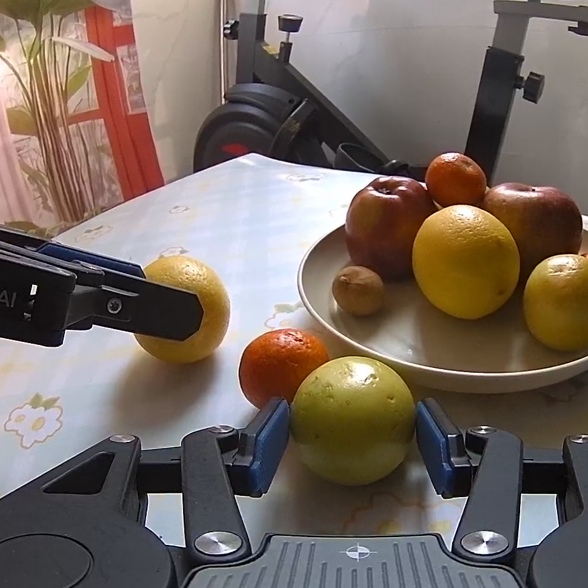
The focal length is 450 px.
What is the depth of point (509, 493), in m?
0.071
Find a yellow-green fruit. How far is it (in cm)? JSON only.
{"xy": [353, 420], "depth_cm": 12.5}
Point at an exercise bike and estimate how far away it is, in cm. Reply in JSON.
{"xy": [317, 105], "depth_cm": 89.5}
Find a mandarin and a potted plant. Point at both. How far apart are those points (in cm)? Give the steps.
Mandarin: pixel (283, 366), depth: about 18.2 cm
Potted plant: pixel (40, 33), depth: about 54.4 cm
Offset across the image: about 72.6 cm
Depth offset = 54.4 - 18.2 = 36.2 cm
Distance = sqrt(offset across the image^2 + depth offset^2) = sqrt(72.6^2 + 36.2^2) = 81.1 cm
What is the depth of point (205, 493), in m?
0.071
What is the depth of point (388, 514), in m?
0.153
